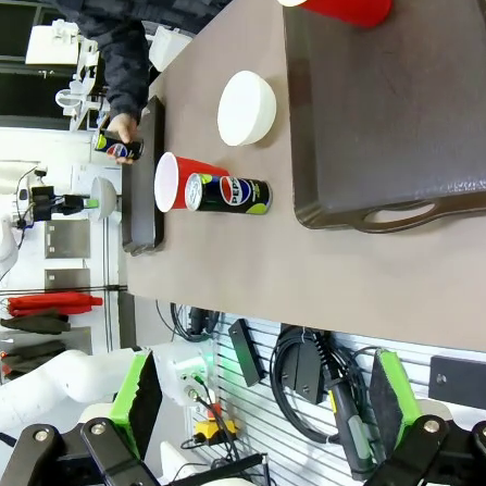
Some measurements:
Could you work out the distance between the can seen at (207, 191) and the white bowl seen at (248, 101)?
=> roughly 146 mm
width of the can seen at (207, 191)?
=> roughly 48 mm
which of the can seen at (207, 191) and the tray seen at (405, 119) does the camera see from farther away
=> the can
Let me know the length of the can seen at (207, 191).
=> roughly 124 mm
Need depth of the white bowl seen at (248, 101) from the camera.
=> roughly 531 mm
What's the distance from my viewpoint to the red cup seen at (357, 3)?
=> roughly 344 mm
